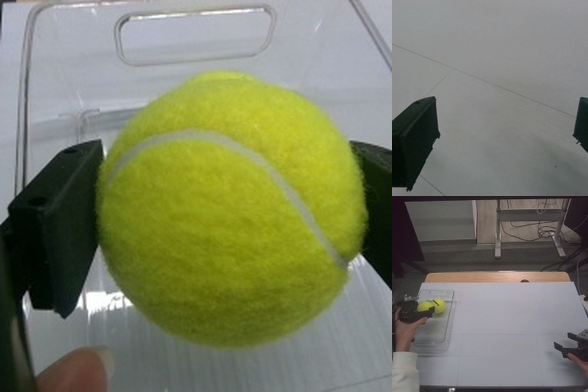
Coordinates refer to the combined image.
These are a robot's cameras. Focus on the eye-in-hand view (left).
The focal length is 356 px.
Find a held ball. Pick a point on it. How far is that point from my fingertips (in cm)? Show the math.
Where the fingertips would meet: at (216, 180), depth ≈ 10.8 cm
Held ball: at (231, 209), depth ≈ 7.6 cm
Forward = object depth - fingertip depth = 7.6 - 10.8 = -3.2 cm
Right of the fingertips ≈ 0.2 cm
Down from the fingertips ≈ 0.8 cm
Total distance = √(forward² + right² + down²) = √((-3.2)² + 0.2² + 0.8²) = 3.3 cm
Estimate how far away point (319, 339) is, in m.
0.172
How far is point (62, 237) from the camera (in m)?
0.079
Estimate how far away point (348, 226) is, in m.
0.085
